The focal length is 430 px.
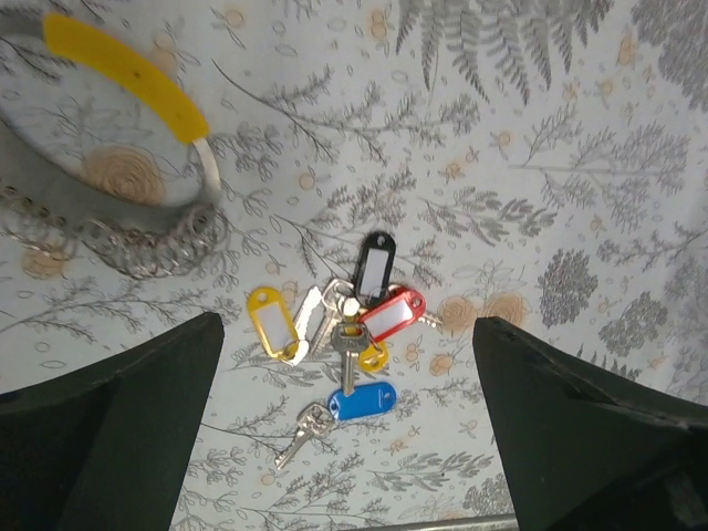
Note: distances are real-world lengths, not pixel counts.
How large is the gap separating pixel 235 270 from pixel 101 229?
0.235 feet

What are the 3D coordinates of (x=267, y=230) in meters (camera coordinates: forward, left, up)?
(0.250, 0.052, 0.024)

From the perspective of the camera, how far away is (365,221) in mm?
267

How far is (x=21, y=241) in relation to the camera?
0.700 ft

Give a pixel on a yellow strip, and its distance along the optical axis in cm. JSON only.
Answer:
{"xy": [122, 72], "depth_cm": 20.6}

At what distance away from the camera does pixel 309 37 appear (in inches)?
9.06

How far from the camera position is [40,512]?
68mm

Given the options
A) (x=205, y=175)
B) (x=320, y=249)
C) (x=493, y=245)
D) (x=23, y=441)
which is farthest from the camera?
(x=493, y=245)

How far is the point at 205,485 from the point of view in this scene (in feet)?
0.92

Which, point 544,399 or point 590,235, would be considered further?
point 590,235

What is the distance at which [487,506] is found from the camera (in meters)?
0.37

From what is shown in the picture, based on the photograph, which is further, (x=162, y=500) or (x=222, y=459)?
(x=222, y=459)

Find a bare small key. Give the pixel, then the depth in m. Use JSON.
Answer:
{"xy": [299, 431], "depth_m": 0.290}

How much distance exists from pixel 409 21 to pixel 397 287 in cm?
15.8

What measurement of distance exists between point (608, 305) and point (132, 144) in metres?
0.36

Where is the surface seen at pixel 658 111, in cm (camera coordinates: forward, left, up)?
(31.6, -22.4, 11.9)

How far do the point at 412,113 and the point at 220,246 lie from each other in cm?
13.8

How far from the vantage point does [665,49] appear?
30.3 cm

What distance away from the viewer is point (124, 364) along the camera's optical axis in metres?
0.10
